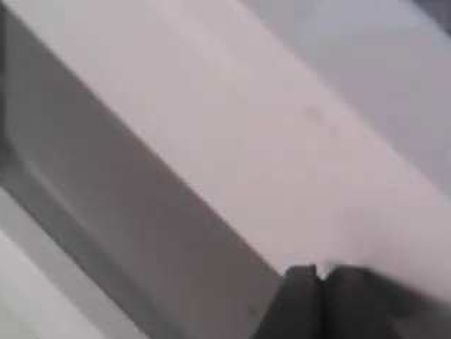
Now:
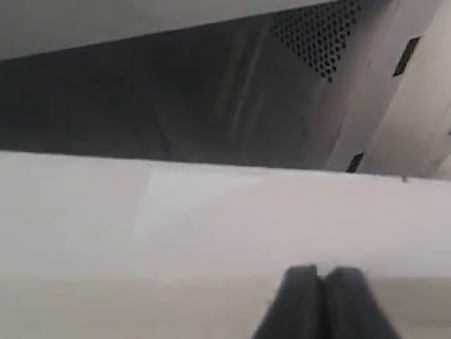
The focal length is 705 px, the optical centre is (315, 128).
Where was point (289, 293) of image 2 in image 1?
on the gripper
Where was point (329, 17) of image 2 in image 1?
out of view
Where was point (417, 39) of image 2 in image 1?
out of view
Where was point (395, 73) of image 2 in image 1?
out of view
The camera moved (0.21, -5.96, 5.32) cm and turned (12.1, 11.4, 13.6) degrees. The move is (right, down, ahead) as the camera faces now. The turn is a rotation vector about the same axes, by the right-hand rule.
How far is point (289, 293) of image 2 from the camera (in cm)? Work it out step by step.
Same point in image 1: it moves with the camera, so can't triangulate
Depth ≈ 10.3 cm
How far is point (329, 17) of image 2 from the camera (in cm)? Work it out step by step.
Same point in image 1: out of view, so can't triangulate
Depth ≈ 35.0 cm
